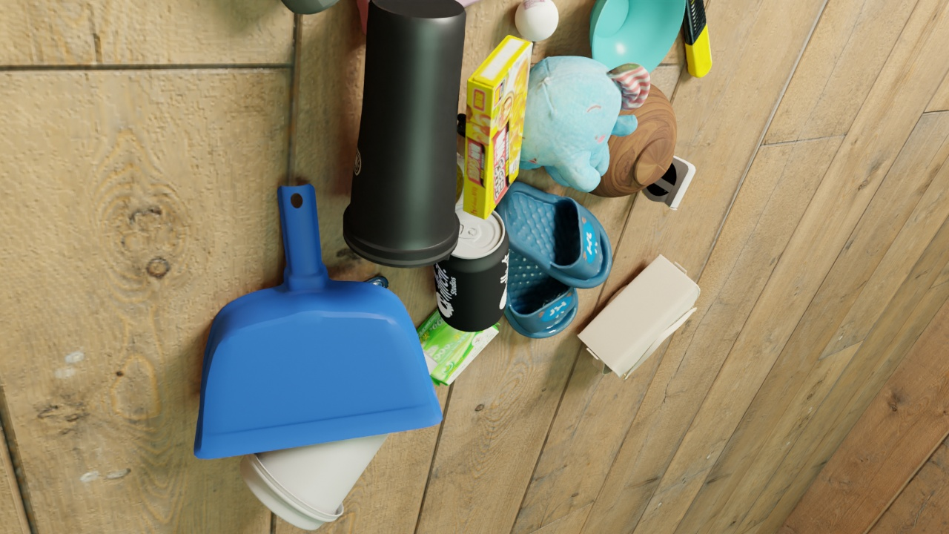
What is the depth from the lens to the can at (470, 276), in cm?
74.0
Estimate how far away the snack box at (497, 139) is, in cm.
60.5
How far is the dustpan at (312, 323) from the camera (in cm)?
64.5
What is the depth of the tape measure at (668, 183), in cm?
87.9
